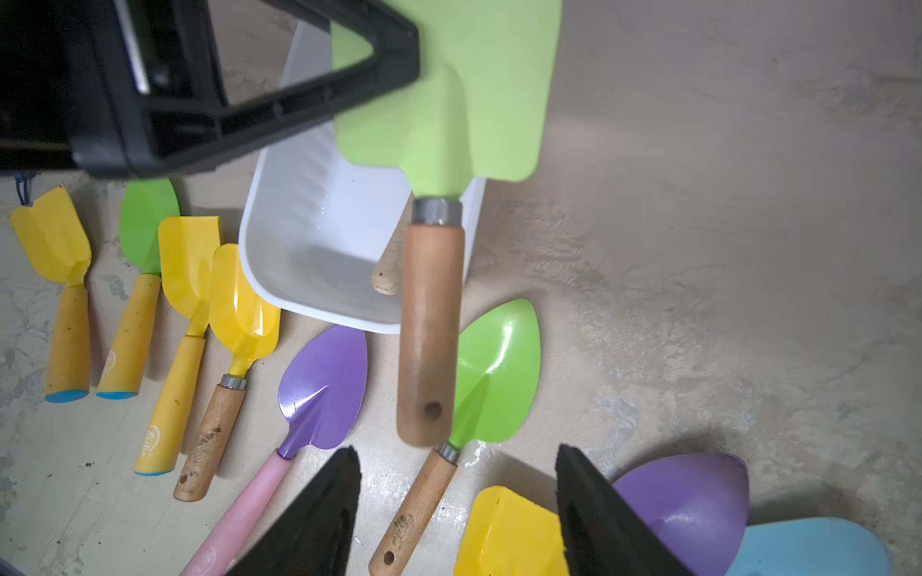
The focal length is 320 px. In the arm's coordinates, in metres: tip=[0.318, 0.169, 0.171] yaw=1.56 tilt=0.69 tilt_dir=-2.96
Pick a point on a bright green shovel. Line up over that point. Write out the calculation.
Bright green shovel: pixel (501, 342)
Going straight down, the gripper lands at: (488, 403)
Gap right in the picture ≈ 0.011 m
Gap up in the picture ≈ 0.043 m
Picture right, in the arm's axes = (cos(yaw), sin(yaw)) = (cos(1.56), sin(1.56)) = (0.011, 1.000)
Picture up, in the arm's axes = (-sin(yaw), cos(yaw)) = (-1.000, 0.011)
Move = gap right × picture right + gap up × picture up = 0.011 × (0.011, 1.000) + 0.043 × (-1.000, 0.011) = (-0.043, 0.011) m
Target = tip + move = (0.318, 0.169) + (-0.043, 0.011) = (0.275, 0.180) m
Length of the move = √((-0.043)² + 0.011²) = 0.044 m
Lined up before moving (within 0.02 m)? 0.044 ≥ 0.02, so no
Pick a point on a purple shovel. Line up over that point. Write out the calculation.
Purple shovel: pixel (321, 389)
Going straight down, the gripper lands at: (488, 403)
Gap right in the picture ≈ -0.137 m
Gap up in the picture ≈ 0.009 m
Picture right, in the arm's axes = (cos(yaw), sin(yaw)) = (cos(1.56), sin(1.56)) = (0.011, 1.000)
Picture up, in the arm's axes = (-sin(yaw), cos(yaw)) = (-1.000, 0.011)
Move = gap right × picture right + gap up × picture up = -0.137 × (0.011, 1.000) + 0.009 × (-1.000, 0.011) = (-0.011, -0.137) m
Target = tip + move = (0.318, 0.169) + (-0.011, -0.137) = (0.307, 0.032) m
Length of the move = √((-0.011)² + (-0.137)²) = 0.137 m
Lined up before moving (within 0.02 m)? 0.137 ≥ 0.02, so no
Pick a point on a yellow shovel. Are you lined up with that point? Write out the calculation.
Yellow shovel: pixel (241, 315)
Going straight down, the gripper lands at: (488, 403)
Gap right in the picture ≈ -0.209 m
Gap up in the picture ≈ 0.065 m
Picture right, in the arm's axes = (cos(yaw), sin(yaw)) = (cos(1.56), sin(1.56)) = (0.011, 1.000)
Picture up, in the arm's axes = (-sin(yaw), cos(yaw)) = (-1.000, 0.011)
Move = gap right × picture right + gap up × picture up = -0.209 × (0.011, 1.000) + 0.065 × (-1.000, 0.011) = (-0.067, -0.208) m
Target = tip + move = (0.318, 0.169) + (-0.067, -0.208) = (0.251, -0.039) m
Length of the move = √((-0.067)² + (-0.208)²) = 0.219 m
Lined up (within 0.02 m)? 0.219 ≥ 0.02, so no
